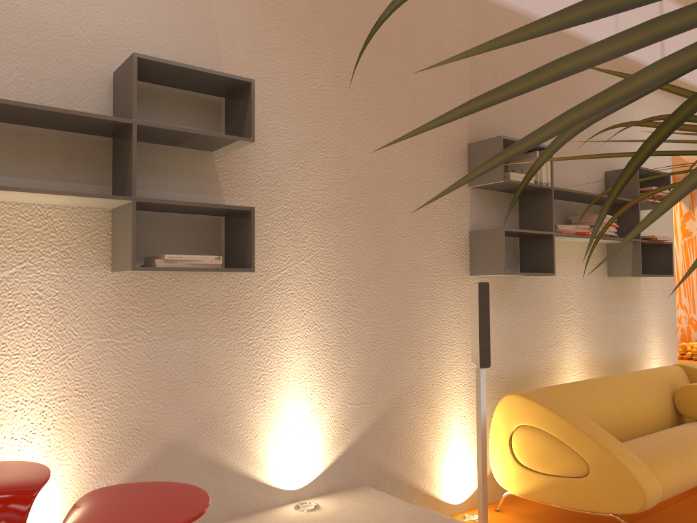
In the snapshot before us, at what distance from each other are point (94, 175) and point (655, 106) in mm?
4565

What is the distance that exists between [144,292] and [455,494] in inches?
83.5

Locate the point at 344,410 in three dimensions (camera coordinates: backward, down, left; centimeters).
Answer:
(-299, 74, 2)

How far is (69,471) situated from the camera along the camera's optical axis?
2227mm

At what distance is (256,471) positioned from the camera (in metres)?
2.69

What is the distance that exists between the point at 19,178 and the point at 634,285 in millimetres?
4279

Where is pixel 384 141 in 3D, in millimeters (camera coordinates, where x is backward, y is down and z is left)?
(-3215, -636, -190)

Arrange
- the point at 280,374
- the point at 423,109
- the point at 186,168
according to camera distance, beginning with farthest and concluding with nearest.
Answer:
1. the point at 423,109
2. the point at 280,374
3. the point at 186,168

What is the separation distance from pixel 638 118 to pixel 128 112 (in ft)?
13.6

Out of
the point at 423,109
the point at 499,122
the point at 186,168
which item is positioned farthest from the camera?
the point at 499,122

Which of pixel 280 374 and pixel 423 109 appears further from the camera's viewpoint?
pixel 423 109

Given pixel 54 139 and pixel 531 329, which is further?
pixel 531 329

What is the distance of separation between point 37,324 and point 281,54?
1.60 m

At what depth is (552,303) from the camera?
4.06 metres

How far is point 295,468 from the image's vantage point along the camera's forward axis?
9.21 ft

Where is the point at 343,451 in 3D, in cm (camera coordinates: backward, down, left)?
(-298, 93, 3)

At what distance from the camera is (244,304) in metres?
2.68

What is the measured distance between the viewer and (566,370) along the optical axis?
4.13 m

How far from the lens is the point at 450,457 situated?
11.2 feet

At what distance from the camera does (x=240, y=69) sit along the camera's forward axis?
8.92 feet

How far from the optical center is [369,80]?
10.4ft

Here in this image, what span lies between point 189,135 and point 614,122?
3.56 meters

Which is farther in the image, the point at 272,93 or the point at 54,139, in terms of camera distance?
the point at 272,93
